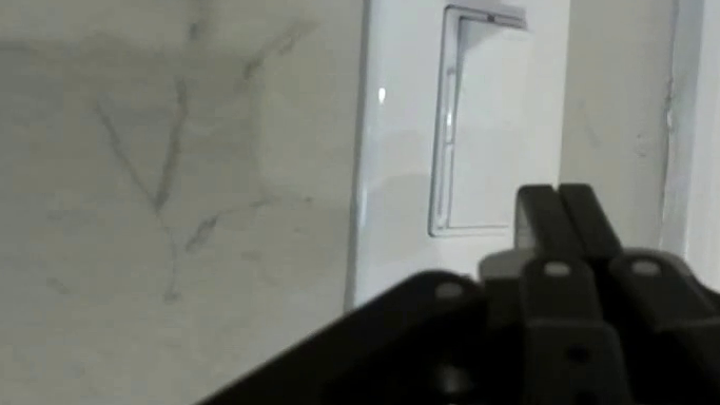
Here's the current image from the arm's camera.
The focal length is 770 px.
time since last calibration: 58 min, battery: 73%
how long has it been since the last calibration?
58 minutes

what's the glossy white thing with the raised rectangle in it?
it looks like a wall light switch.

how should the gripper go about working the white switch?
press one end gently, fingers closed

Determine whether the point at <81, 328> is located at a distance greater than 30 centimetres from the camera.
nope

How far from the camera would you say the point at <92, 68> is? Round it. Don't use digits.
seventeen centimetres

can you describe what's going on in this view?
a dark gripper is reaching in from the lower right, close to a white switch on a pale wall. the wall has grey, vein-like marks on the left, and there's a whitish vertical edge over on the far right.

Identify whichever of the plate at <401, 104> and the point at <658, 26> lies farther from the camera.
the point at <658, 26>

